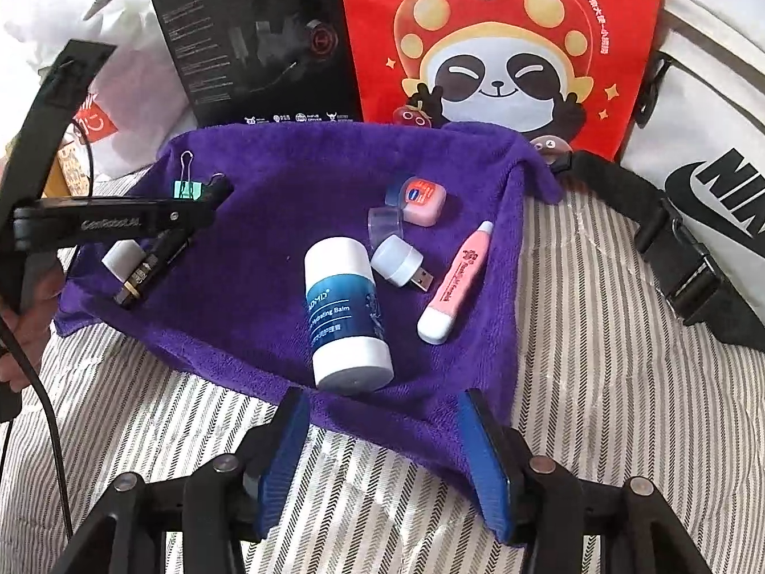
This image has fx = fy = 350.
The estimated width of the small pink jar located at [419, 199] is 4 centimeters.
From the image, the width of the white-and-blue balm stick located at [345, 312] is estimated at 3 centimeters.
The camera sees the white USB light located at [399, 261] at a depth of 19 centimeters.
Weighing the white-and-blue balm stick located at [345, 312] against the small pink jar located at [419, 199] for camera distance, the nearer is the white-and-blue balm stick.
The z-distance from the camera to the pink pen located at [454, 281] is 19 centimeters.
